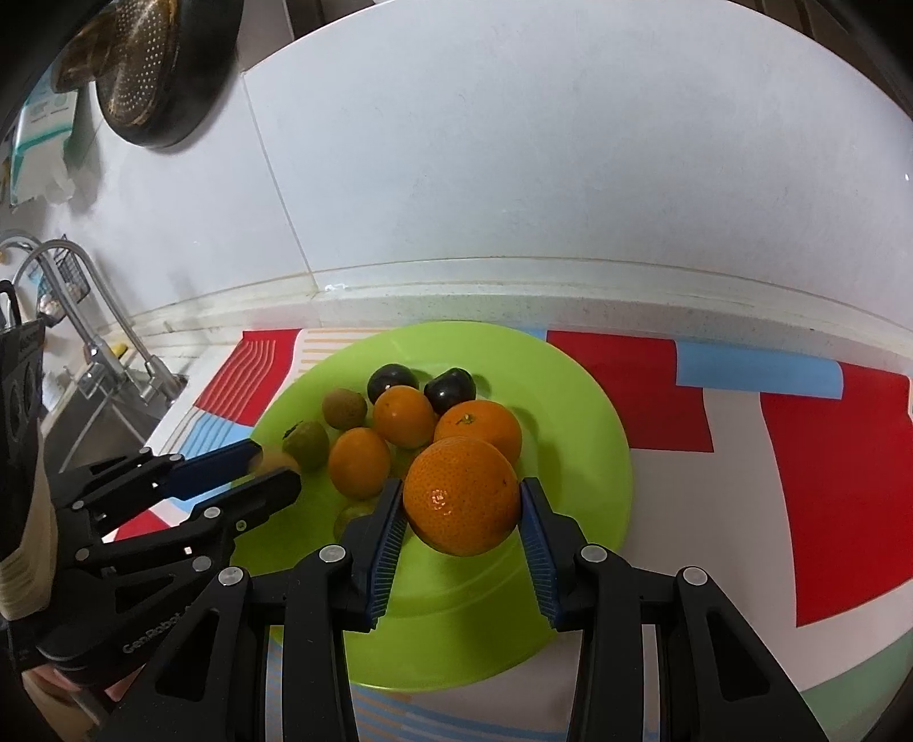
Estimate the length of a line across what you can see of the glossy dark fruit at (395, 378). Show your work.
Physical size ~ 2.9 cm
Endpoints: (367, 388), (413, 372)
Apparent size = sqrt((413 - 367)**2 + (388 - 372)**2) = 49 px
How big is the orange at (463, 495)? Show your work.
Physical size ~ 3.6 cm
Endpoints: (408, 518), (514, 474)
Apparent size = sqrt((514 - 408)**2 + (518 - 474)**2) = 115 px
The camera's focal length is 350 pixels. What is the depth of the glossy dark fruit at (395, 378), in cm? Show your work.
Distance = focal length * physical size / apparent size = 350 * 2.9 / 49 = 20.7 cm
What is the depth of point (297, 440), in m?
0.181
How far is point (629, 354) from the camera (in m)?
0.204
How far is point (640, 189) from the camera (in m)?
0.156
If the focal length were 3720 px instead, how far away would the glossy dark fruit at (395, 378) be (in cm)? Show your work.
Distance = focal length * physical size / apparent size = 3720 * 2.9 / 49 = 220.2 cm
